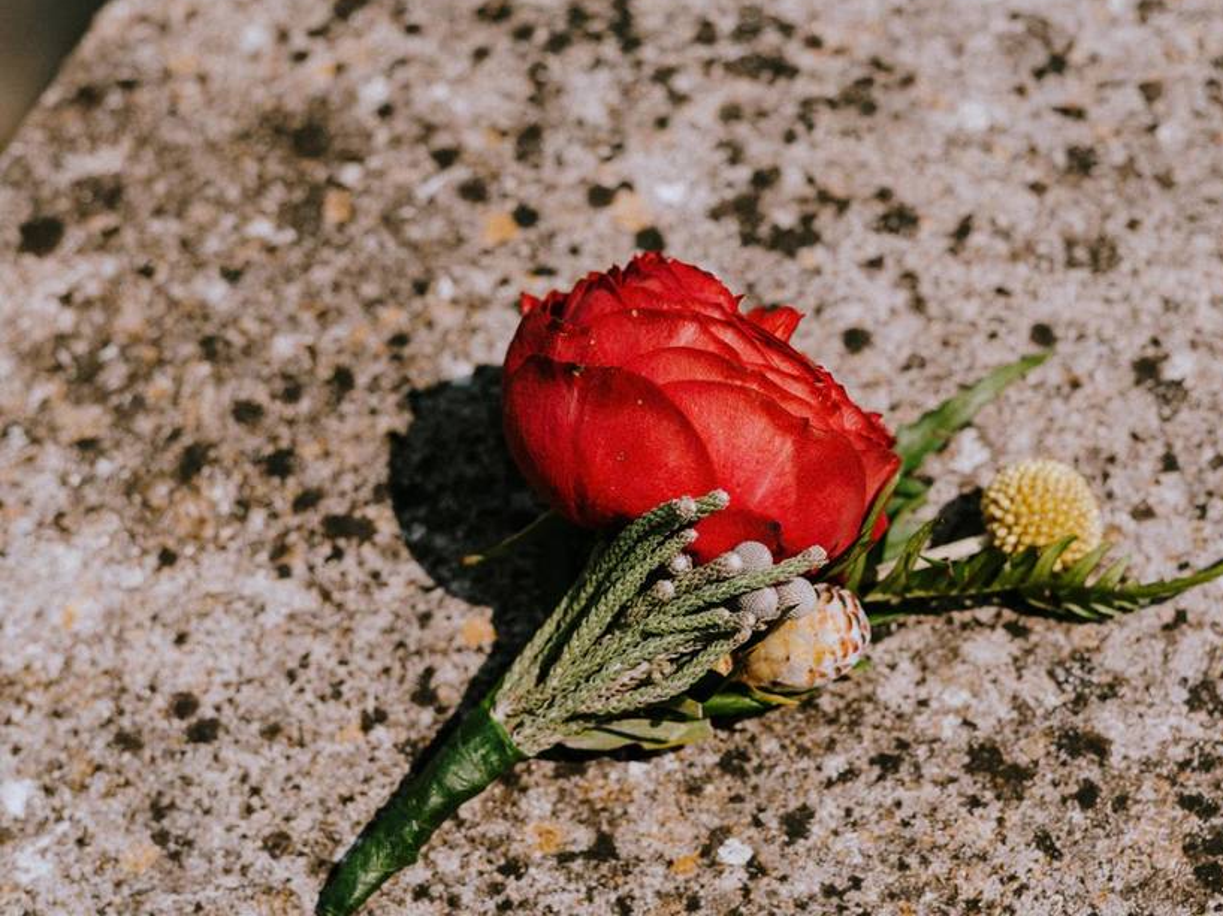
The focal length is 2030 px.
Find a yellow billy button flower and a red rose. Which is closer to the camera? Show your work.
Yellow billy button flower: at (1042, 510), depth ≈ 28.4 cm
Red rose: at (687, 411), depth ≈ 25.1 cm
Compare the depths: 25.1 < 28.4
Answer: red rose
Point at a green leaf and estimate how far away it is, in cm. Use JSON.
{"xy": [1039, 583], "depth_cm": 28.8}
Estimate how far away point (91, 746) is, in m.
0.295
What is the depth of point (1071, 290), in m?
0.325
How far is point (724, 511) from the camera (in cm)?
25.5
